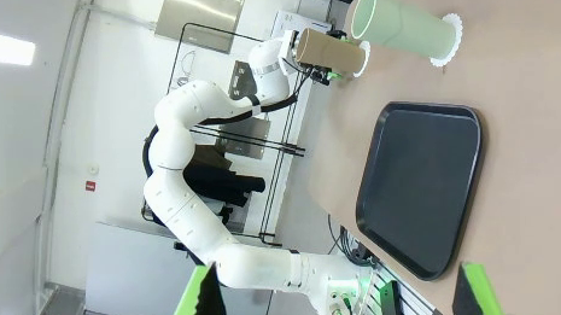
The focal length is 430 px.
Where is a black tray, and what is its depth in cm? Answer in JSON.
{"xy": [413, 204], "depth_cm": 70.3}
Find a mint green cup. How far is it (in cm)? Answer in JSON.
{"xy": [397, 24], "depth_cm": 64.9}
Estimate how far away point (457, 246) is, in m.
0.575
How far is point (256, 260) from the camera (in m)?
1.009
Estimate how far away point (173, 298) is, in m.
4.245
